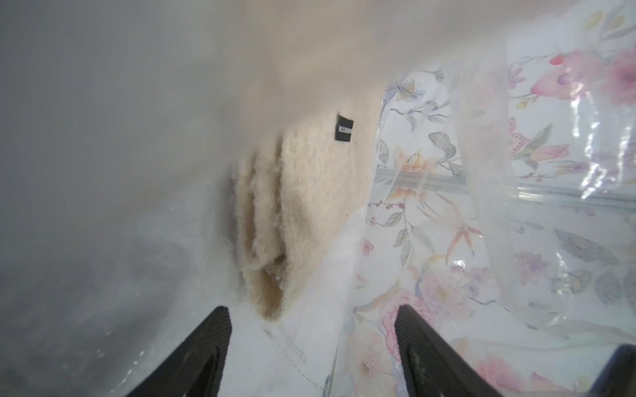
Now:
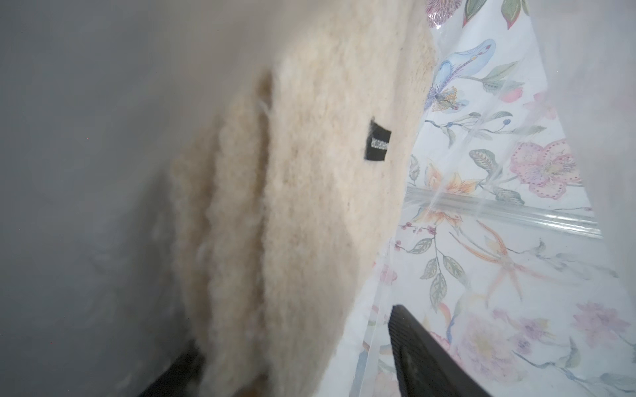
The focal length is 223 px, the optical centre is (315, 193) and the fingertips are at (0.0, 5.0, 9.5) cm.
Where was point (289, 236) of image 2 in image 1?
[293, 179]
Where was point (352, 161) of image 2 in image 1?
[326, 140]
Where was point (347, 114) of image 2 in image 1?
[322, 111]
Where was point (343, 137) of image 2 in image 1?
[320, 125]
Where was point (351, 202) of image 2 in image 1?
[327, 166]
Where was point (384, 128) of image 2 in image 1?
[347, 118]
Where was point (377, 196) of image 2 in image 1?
[346, 166]
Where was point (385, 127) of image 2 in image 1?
[348, 118]
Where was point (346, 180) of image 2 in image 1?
[323, 152]
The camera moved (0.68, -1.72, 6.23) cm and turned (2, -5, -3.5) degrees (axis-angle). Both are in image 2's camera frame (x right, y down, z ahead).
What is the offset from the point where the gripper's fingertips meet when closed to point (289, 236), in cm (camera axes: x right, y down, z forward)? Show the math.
Same point in image 1: (293, 179)
Lens distortion: small, but non-square pixels can throw off triangulation
Depth by eye ≈ 7.7 cm
Right of the camera = (x − centre x) × depth ÷ focal length = (289 − 315) × 7.7 ÷ 223 = -0.9 cm
Down from the camera = (y − centre y) × depth ÷ focal length = (236 − 193) × 7.7 ÷ 223 = 1.5 cm
Offset = (right, down, depth) − fingertips = (-0.9, 1.5, 7.7) − (0.0, 5.0, 9.5) = (-0.9, -3.5, -1.8) cm
Would the fingertips close on that exact spot? no
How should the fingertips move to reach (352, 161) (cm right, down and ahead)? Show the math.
Same point in image 1: (326, 140)
Lens distortion: small, but non-square pixels can throw off triangulation
Depth by eye ≈ 11.9 cm
Right of the camera = (x − centre x) × depth ÷ focal length = (352 − 315) × 11.9 ÷ 223 = 2.0 cm
Down from the camera = (y − centre y) × depth ÷ focal length = (161 − 193) × 11.9 ÷ 223 = -1.7 cm
Offset = (right, down, depth) − fingertips = (2.0, -1.7, 11.9) − (0.0, 5.0, 9.5) = (2.0, -6.7, 2.4) cm
Would the fingertips close on that exact spot? no
